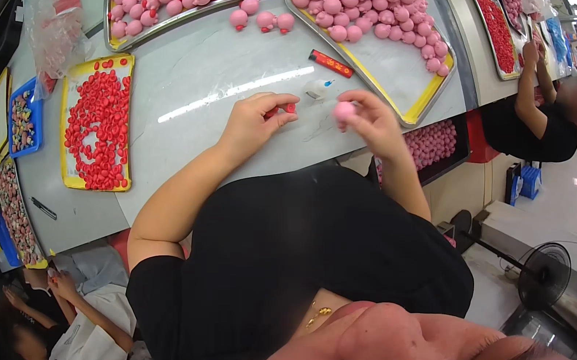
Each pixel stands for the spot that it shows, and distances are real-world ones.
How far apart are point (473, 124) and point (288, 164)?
112.3cm

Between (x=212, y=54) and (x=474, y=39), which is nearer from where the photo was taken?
(x=212, y=54)

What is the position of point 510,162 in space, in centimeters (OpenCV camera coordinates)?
(246.5, -15.5, 155.6)

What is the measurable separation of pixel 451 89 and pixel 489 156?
90.4 centimetres

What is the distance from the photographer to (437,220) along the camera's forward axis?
5.335ft

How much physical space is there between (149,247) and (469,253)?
245.7cm

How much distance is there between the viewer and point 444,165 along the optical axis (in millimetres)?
885

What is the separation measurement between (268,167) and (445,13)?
0.59 metres

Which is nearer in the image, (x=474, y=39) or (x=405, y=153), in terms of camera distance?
(x=405, y=153)

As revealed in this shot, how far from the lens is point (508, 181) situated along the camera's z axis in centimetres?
168.3

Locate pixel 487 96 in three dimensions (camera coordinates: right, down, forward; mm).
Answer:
(580, -238, 422)

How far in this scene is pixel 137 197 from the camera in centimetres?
34.5

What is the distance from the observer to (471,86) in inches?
15.95

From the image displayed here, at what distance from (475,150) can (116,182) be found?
1444 millimetres

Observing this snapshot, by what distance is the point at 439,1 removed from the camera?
0.33 m

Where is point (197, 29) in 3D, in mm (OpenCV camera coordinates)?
(-159, -251, 292)

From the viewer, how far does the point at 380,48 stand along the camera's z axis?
341 mm

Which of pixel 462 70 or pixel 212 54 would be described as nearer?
pixel 212 54

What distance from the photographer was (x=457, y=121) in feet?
2.76

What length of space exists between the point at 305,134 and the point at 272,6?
0.778 feet

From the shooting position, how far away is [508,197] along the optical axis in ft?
5.76
